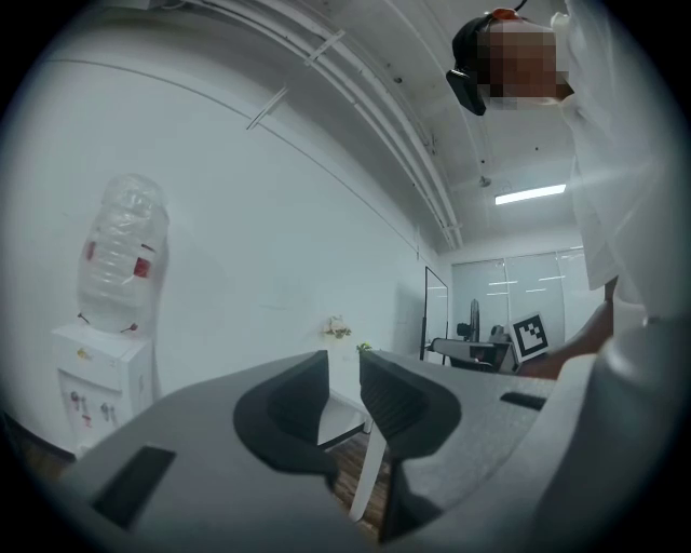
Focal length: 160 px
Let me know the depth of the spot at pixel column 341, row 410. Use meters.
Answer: About 1.070 meters.
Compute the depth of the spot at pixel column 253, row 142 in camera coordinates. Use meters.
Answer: The camera is 0.778 meters from the spot at pixel column 253, row 142.
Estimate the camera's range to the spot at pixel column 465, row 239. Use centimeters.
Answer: It's 332.5 centimeters away.
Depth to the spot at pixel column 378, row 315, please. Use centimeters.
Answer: Its depth is about 152.3 centimeters.
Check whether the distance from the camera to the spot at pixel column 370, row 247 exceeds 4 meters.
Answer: No
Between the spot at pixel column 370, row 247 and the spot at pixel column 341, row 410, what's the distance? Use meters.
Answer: Around 1.463 meters, point to point.
